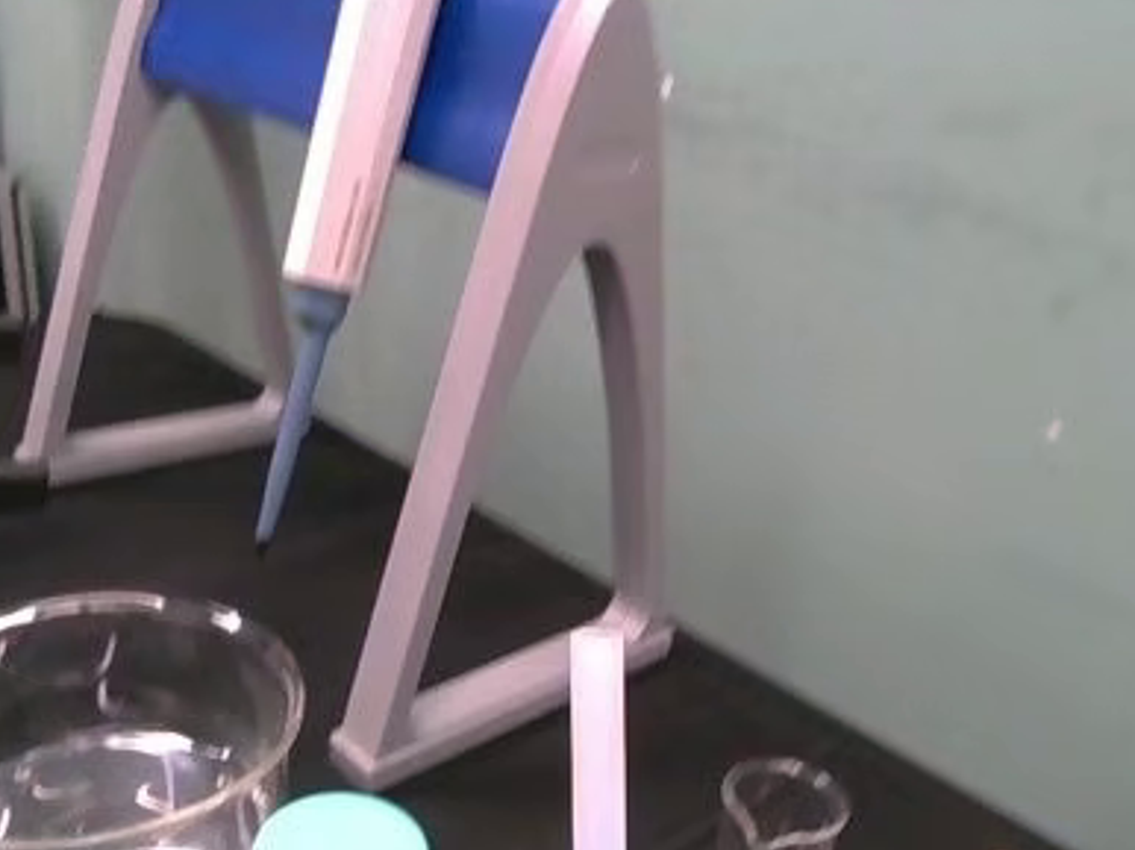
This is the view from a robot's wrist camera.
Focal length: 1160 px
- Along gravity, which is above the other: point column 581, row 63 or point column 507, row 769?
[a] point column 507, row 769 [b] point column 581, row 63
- [b] point column 581, row 63
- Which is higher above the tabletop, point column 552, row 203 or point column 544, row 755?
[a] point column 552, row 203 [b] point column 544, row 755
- [a] point column 552, row 203
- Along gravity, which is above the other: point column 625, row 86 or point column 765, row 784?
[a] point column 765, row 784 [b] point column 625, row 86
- [b] point column 625, row 86
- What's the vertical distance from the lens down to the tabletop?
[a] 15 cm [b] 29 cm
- [b] 29 cm
